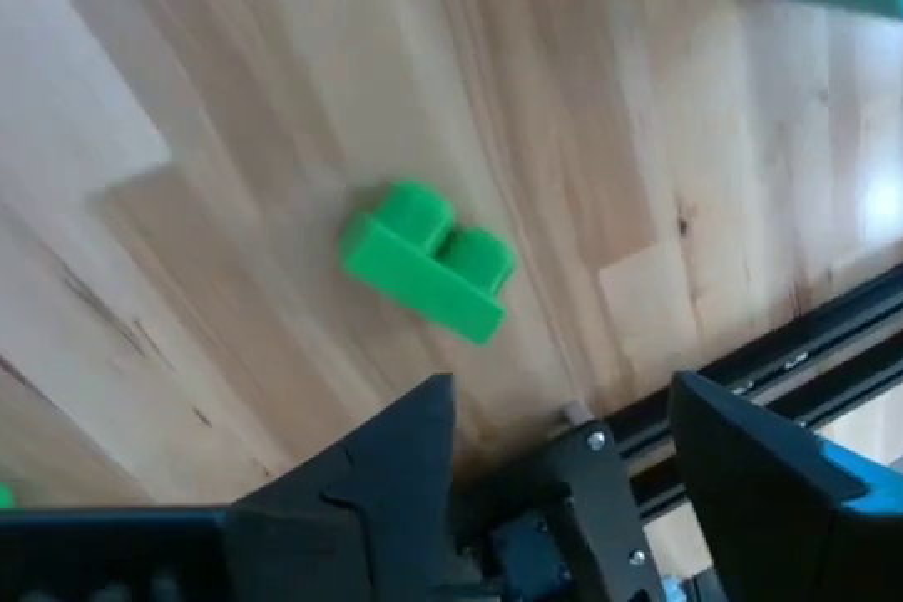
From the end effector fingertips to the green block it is 10.0 cm.
